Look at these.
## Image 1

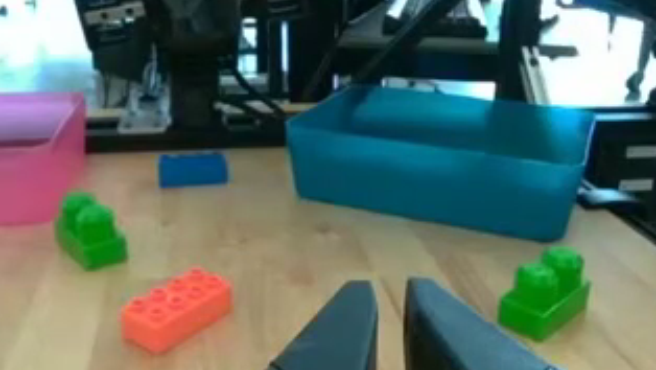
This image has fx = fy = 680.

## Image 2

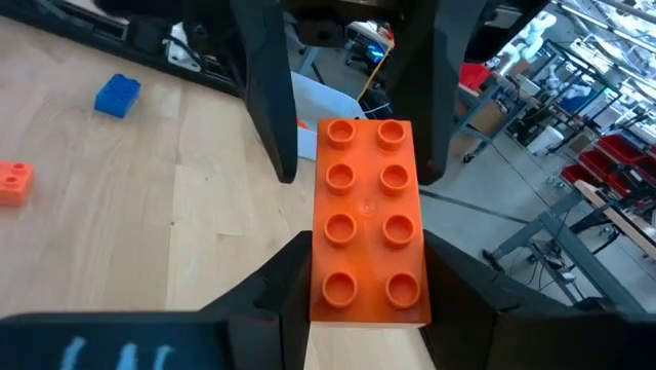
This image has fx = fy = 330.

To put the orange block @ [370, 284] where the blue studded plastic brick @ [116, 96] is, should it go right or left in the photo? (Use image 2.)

Left

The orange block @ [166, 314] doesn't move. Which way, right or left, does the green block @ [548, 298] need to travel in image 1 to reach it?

Left

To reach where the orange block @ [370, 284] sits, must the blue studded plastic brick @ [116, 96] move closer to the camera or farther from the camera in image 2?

Closer

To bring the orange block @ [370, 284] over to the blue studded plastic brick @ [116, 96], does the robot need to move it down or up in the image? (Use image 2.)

Up

